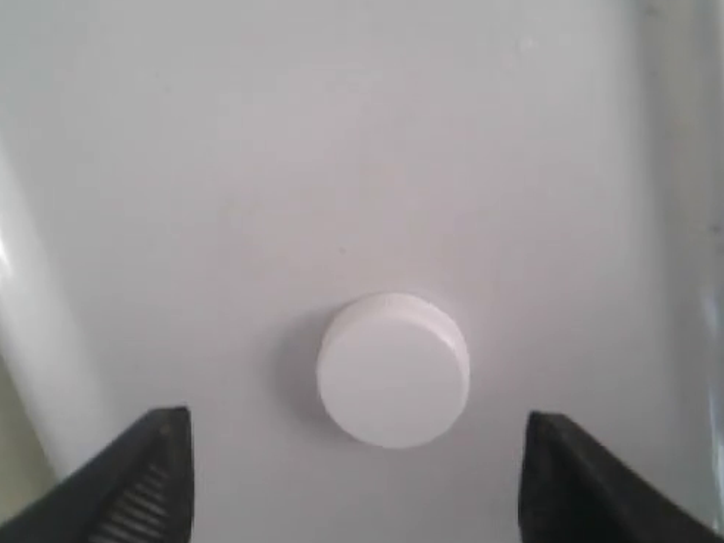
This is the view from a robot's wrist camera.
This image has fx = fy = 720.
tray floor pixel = [256, 128]
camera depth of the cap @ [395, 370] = 181 millimetres
